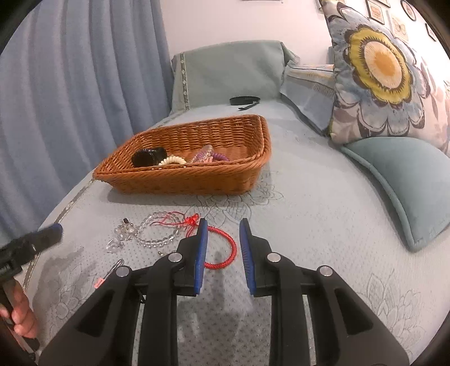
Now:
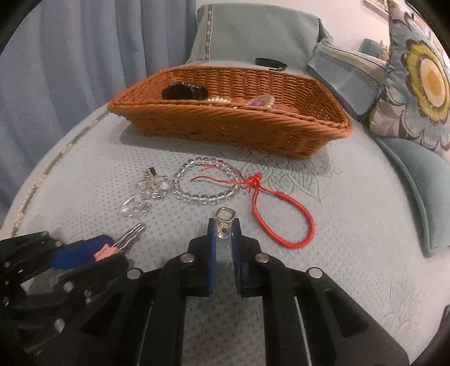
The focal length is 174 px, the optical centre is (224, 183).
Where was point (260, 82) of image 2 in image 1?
[211, 131]
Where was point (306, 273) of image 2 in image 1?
on the gripper
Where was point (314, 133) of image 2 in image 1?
[226, 174]
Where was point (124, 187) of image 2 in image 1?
[108, 233]
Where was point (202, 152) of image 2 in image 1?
[161, 203]
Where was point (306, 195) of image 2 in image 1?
[235, 225]
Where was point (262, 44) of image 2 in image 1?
[234, 84]
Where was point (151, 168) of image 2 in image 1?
[124, 219]
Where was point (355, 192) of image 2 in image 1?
[295, 212]
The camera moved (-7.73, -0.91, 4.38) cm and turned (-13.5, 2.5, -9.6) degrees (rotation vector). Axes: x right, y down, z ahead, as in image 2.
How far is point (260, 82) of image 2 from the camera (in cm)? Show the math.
In image 1: (211, 131)
Lens distortion: too large to triangulate
Depth ≈ 25.7 cm
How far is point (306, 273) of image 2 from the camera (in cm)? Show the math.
In image 1: it moves with the camera, so can't triangulate
Depth ≈ 6.5 cm
